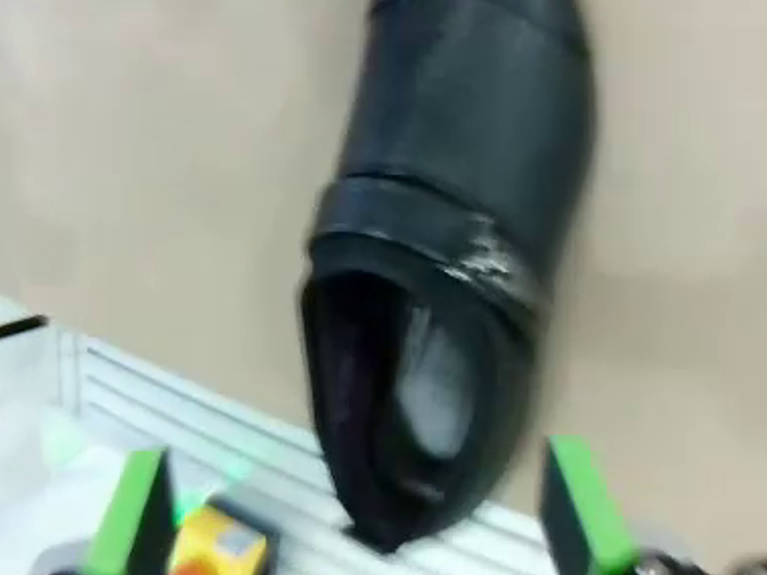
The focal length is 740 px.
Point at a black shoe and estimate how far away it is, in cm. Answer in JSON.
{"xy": [449, 204], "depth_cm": 24.4}
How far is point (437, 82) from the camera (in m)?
0.25
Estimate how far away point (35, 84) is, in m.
0.45
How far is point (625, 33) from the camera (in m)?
0.27
